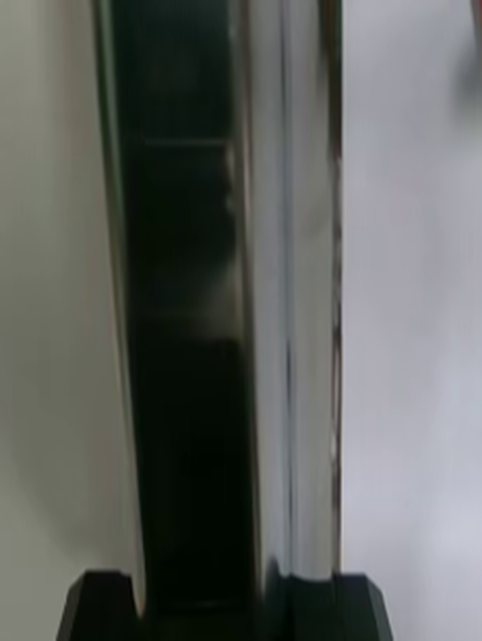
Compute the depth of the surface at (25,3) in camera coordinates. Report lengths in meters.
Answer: 0.084 m
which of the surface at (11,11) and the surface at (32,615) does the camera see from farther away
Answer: the surface at (32,615)
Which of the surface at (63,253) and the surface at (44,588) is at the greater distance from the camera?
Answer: the surface at (44,588)
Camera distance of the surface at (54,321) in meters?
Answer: 0.101 m
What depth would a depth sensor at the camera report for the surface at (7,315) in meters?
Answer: 0.100 m
